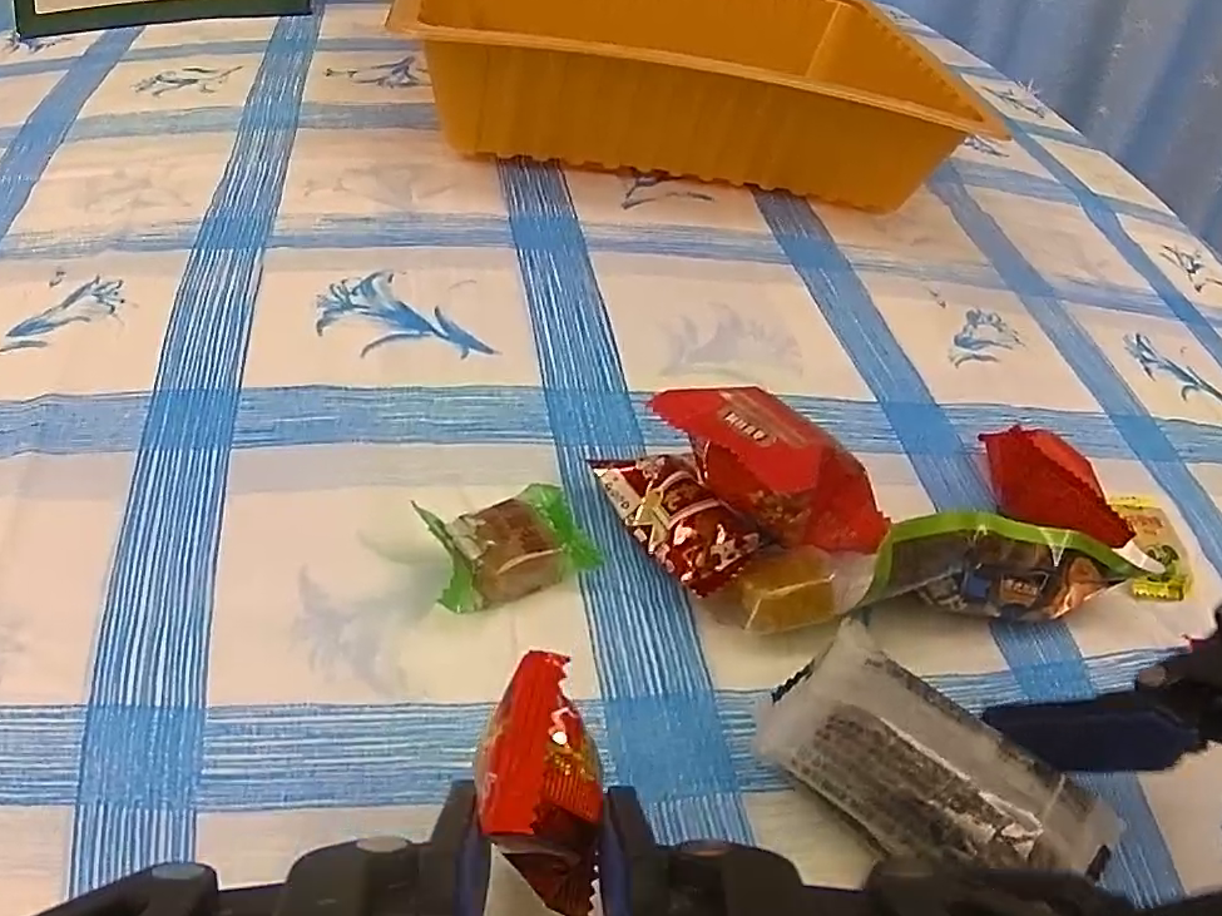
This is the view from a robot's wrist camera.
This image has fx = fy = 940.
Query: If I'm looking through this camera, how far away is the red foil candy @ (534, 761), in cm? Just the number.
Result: 13.9
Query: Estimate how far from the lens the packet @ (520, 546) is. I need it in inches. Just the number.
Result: 8.9
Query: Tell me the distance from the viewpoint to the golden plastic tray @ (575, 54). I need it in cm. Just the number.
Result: 32.2
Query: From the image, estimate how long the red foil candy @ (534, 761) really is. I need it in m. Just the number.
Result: 0.040
